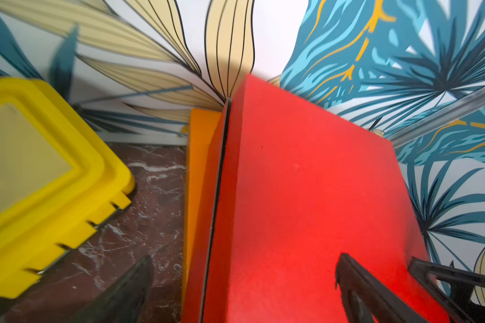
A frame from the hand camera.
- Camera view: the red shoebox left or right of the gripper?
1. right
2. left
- 1
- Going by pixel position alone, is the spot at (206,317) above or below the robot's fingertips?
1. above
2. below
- 2
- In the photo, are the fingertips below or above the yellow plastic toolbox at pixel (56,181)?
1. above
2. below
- 2
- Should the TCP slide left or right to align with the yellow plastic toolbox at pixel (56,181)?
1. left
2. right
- 1
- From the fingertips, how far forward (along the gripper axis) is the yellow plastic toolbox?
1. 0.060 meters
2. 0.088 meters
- 2
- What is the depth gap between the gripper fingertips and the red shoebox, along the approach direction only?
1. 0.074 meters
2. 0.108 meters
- 1
